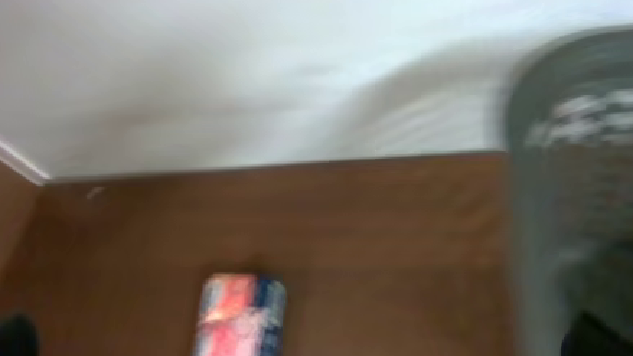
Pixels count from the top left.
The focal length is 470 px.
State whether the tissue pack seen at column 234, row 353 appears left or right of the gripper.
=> left
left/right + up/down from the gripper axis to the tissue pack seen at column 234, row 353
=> left by 9.6 cm and down by 30.3 cm
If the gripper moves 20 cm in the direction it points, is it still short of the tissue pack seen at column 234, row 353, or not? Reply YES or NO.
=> YES
